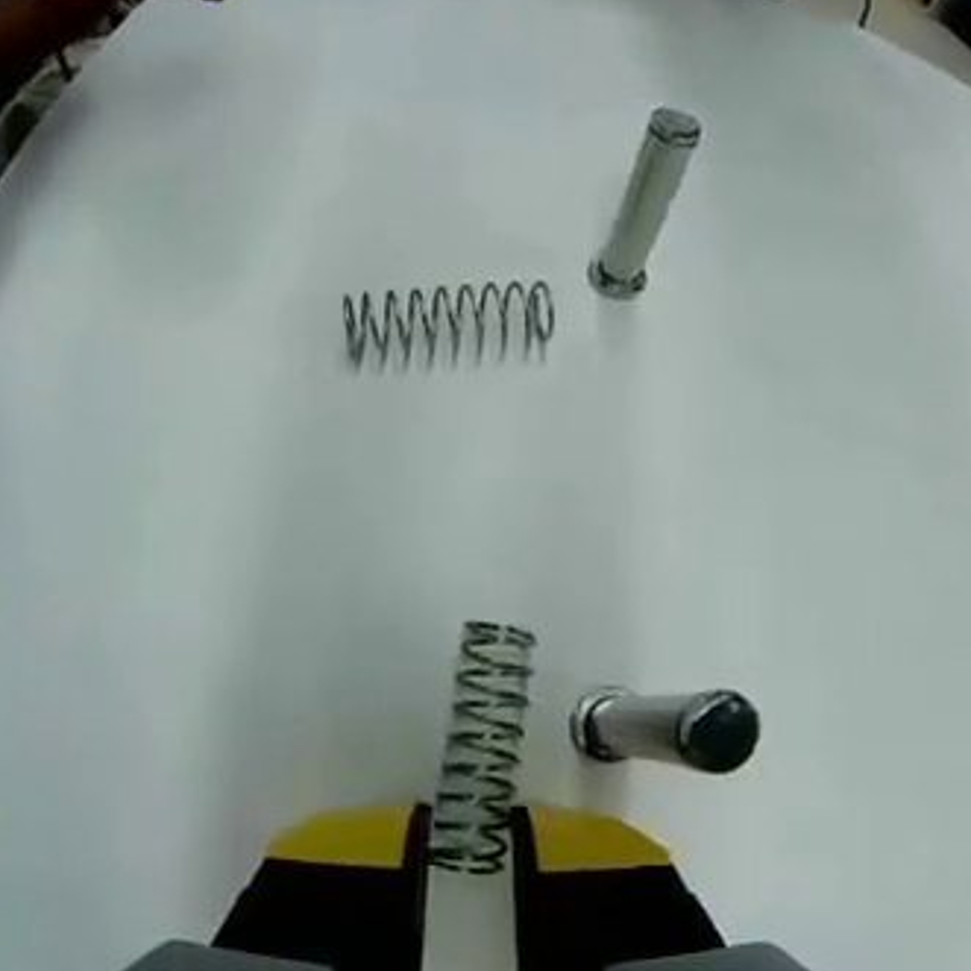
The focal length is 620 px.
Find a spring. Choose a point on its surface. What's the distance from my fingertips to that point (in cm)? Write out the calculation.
Where the fingertips would meet: at (476, 821), depth: about 12.5 cm
Spring: at (391, 321), depth: about 15.6 cm
Forward = object depth - fingertip depth = 15.6 - 12.5 = 3.1 cm
Right of the fingertips: about -2.1 cm
Down from the fingertips: about -11.9 cm
Total distance = sqrt(forward^2 + right^2 + down^2) = sqrt(3.1^2 + (-2.1)^2 + (-11.9)^2) = 12.5 cm
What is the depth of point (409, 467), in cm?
14.4
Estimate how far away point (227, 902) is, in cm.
11.4
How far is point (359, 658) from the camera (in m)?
0.131
